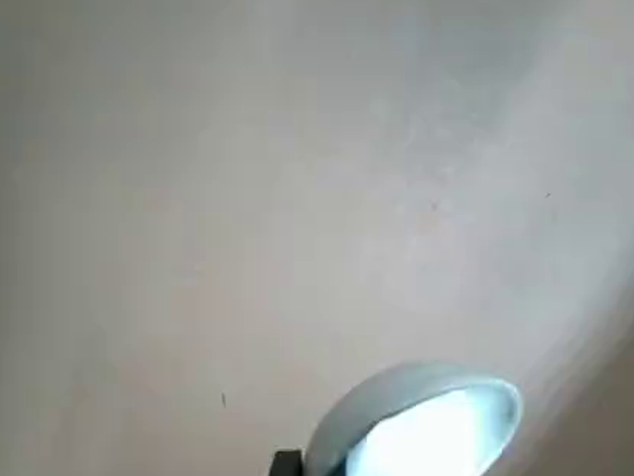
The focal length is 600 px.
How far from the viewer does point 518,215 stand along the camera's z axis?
0.40 metres

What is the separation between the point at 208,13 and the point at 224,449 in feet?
0.94

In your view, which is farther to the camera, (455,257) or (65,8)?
(455,257)

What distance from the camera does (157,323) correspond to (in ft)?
1.13

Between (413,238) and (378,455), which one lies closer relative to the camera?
(378,455)

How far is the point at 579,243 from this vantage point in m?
0.44

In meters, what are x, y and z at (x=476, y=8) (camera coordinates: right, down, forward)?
(0.083, -0.118, 0.315)

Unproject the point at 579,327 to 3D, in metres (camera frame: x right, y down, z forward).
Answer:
(0.224, 0.077, 0.493)

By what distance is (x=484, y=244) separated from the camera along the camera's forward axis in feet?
1.32

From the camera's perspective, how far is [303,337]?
1.274ft

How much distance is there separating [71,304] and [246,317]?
0.10 meters

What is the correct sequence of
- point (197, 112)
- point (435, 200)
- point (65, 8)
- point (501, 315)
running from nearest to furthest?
1. point (65, 8)
2. point (197, 112)
3. point (435, 200)
4. point (501, 315)

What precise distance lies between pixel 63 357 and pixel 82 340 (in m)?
0.01

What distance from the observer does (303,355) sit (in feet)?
1.30

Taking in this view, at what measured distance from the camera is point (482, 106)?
1.138 feet

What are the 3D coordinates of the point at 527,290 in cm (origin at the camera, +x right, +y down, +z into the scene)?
(16.0, 4.0, 44.4)

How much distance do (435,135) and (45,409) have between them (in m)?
0.28

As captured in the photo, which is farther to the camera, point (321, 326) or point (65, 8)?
point (321, 326)

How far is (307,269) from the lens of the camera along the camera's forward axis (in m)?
0.36

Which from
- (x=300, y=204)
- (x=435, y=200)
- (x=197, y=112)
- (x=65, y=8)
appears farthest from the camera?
(x=435, y=200)

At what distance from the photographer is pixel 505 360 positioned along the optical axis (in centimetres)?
47.9

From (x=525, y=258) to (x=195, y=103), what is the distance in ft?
0.85

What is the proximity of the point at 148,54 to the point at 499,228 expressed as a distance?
0.25m
